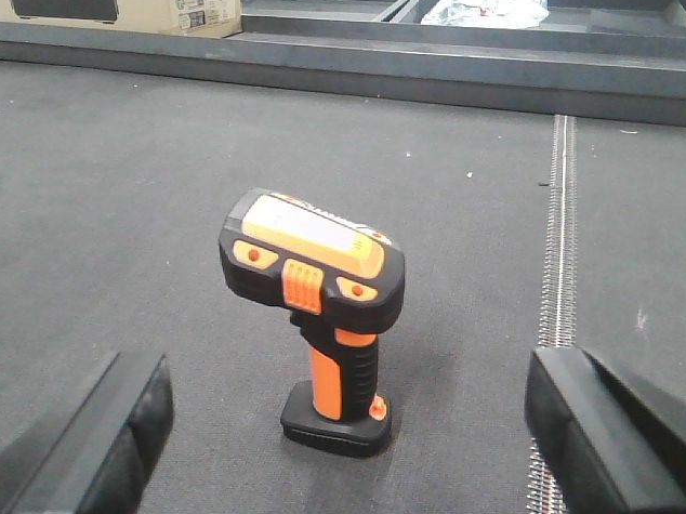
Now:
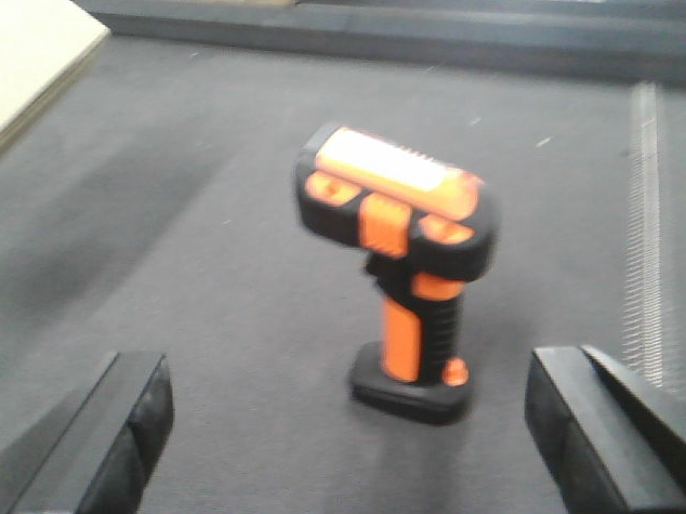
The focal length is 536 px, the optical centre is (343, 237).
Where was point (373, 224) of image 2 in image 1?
[291, 285]
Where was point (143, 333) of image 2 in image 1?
[82, 381]
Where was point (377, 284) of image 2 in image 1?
[300, 333]
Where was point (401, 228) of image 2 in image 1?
[316, 289]
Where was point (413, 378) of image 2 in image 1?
[337, 416]
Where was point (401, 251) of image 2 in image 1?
[316, 310]
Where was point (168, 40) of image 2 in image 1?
[110, 71]
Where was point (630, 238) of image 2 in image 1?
[542, 268]
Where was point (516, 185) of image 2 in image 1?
[443, 218]
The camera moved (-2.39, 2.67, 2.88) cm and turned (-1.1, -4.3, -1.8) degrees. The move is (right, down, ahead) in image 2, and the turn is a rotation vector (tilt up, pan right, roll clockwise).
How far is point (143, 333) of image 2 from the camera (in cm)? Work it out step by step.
Match in image 1: (82, 381)
Lens distortion: small
With the camera's turn undone = (82, 381) rotated by (1.1, 4.3, 1.8) degrees = (127, 358)
Shift in y = 358 - 333 = 25 px
Pixels from centre = 358 - 237 = 121 px
Depth = (focal length * move down - pixels from centre * move ahead) / shift = (536 * 2.67 - 121 * 2.88) / 25 = (1431.12 - 348.48) / 25 = 1082.64 / 25 = 43.3 cm
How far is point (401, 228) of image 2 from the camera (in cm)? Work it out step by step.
Match in image 1: (316, 289)
Lens distortion: small
With the camera's turn undone = (316, 289) rotated by (1.1, 4.3, 1.8) degrees = (355, 278)
Shift in y = 278 - 228 = 50 px
Pixels from centre = 278 - 237 = 41 px
Depth = (focal length * move down - pixels from centre * move ahead) / shift = (536 * 2.67 - 41 * 2.88) / 50 = (1431.12 - 118.08) / 50 = 1313.04 / 50 = 26.3 cm
